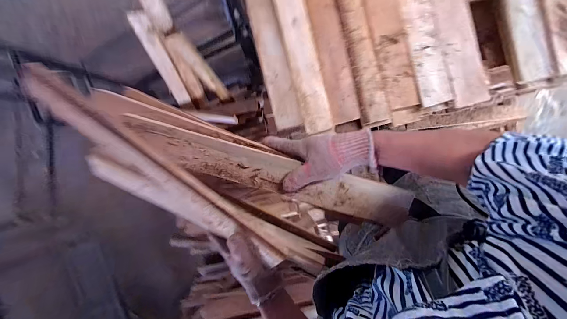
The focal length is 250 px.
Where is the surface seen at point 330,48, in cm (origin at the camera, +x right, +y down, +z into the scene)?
(10.0, -23.8, 53.3)

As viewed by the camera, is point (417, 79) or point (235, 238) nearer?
point (235, 238)

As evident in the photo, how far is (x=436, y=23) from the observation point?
50.2 centimetres

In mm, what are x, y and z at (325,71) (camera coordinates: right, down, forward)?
(91, -190, 538)

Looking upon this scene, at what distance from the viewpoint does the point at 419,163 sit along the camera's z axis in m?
0.341

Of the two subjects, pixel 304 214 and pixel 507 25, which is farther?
pixel 304 214

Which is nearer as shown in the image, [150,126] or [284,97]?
[150,126]

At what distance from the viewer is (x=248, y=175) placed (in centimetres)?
40.3

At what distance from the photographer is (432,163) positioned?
1.085 feet

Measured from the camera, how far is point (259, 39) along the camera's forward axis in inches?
21.39

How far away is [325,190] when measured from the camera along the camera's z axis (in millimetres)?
390

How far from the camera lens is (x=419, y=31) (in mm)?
507

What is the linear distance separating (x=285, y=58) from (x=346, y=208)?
1.143ft

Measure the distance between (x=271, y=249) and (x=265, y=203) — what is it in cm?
73.7

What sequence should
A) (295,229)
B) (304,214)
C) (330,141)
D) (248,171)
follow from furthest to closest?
(304,214)
(295,229)
(248,171)
(330,141)

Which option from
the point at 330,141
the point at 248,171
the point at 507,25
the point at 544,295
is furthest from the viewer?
the point at 507,25

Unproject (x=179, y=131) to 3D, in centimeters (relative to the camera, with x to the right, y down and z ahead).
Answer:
(-17.1, -4.7, 40.8)

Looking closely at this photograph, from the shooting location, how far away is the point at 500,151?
10.71 inches

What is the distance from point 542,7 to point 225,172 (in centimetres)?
67.7

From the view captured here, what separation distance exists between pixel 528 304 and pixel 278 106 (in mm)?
482

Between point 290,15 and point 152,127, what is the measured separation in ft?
1.220

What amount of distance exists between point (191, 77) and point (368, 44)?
751mm

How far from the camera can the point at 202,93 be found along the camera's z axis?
1.102 meters
